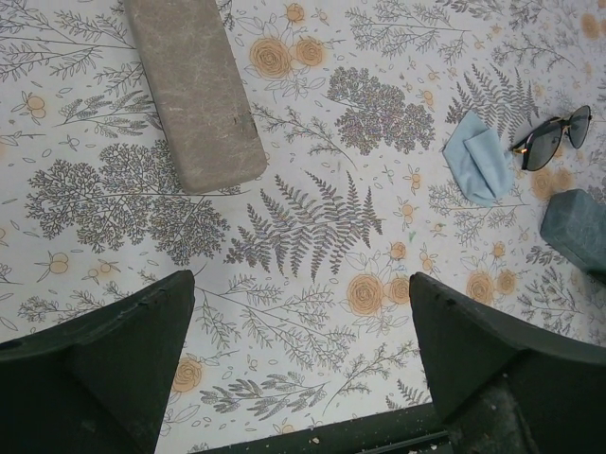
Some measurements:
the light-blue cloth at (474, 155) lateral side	right
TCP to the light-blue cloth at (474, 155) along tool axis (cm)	25
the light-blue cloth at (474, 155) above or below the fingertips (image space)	above
